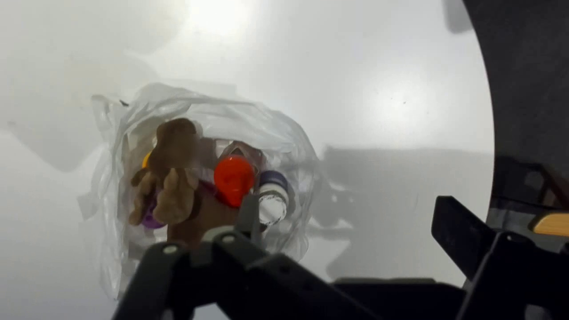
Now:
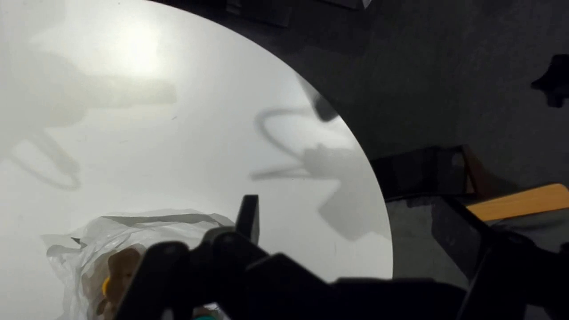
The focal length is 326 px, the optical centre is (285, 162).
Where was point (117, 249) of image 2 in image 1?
[171, 115]
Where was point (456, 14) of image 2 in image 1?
out of view
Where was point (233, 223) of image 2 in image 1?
[305, 135]
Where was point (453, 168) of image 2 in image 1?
[524, 188]
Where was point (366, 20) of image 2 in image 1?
out of view
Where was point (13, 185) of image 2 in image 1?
[73, 16]
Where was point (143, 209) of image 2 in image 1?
[208, 87]
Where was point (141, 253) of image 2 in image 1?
[196, 132]
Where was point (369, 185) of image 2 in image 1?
[482, 132]
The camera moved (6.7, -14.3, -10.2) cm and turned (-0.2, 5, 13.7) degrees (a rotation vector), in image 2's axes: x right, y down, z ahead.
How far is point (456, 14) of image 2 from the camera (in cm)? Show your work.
Match in image 1: out of view, so can't triangulate
Estimated depth: about 130.9 cm
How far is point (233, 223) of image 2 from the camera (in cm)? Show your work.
Match in image 1: (305, 135)
Lens distortion: small
With the camera's turn undone = (305, 135) rotated by (0.2, -5, -13.7) degrees = (270, 133)
Disparity in y = 133 - 223 = -90 px
Pixels from centre = 133 - 162 = -29 px
Depth = (focal length * move down - pixels from centre * move ahead) / disparity = (326 * (-14.3) - (-29) * (-10.2)) / (-90) = (-4661.8 - 295.8) / (-90) = -4957.6 / (-90) = 55.1 cm
